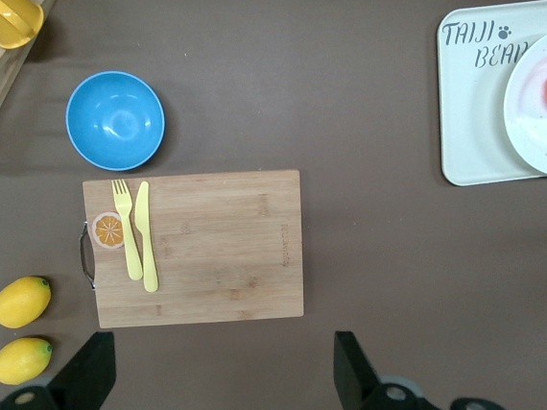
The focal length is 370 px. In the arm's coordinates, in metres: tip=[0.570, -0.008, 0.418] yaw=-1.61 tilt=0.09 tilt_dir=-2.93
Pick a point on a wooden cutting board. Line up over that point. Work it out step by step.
Wooden cutting board: at (227, 228)
Spot straight below the gripper: (236, 193)
Gap right in the image: about -0.014 m
Gap up in the image: about -0.053 m
Image right, in the arm's axes = (cos(yaw), sin(yaw)) = (cos(-1.61), sin(-1.61)) = (-0.039, -0.999)
Image up, in the arm's axes = (-sin(yaw), cos(yaw)) = (0.999, -0.039)
Move = gap right * image right + gap up * image up = -0.014 * (-0.039, -0.999) + (-0.053) * (0.999, -0.039) = (-0.052, 0.016) m
Target = tip + move = (0.570, -0.008) + (-0.052, 0.016) = (0.518, 0.008) m
Length of the move = sqrt((-0.052)^2 + 0.016^2) = 0.054 m
Lined up before the move (within 0.02 m)? 0.054 >= 0.02, so no
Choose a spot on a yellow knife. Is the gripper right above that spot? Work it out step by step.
Yellow knife: at (142, 206)
Spot straight below the gripper: (236, 193)
Gap right in the image: about -0.142 m
Gap up in the image: about -0.016 m
Image right, in the arm's axes = (cos(yaw), sin(yaw)) = (cos(-1.61), sin(-1.61)) = (-0.039, -0.999)
Image up, in the arm's axes = (-sin(yaw), cos(yaw)) = (0.999, -0.039)
Move = gap right * image right + gap up * image up = -0.142 * (-0.039, -0.999) + (-0.016) * (0.999, -0.039) = (-0.010, 0.142) m
Target = tip + move = (0.570, -0.008) + (-0.010, 0.142) = (0.560, 0.134) m
Length of the move = sqrt((-0.010)^2 + 0.142^2) = 0.142 m
Lined up (within 0.02 m)? 0.142 >= 0.02, so no
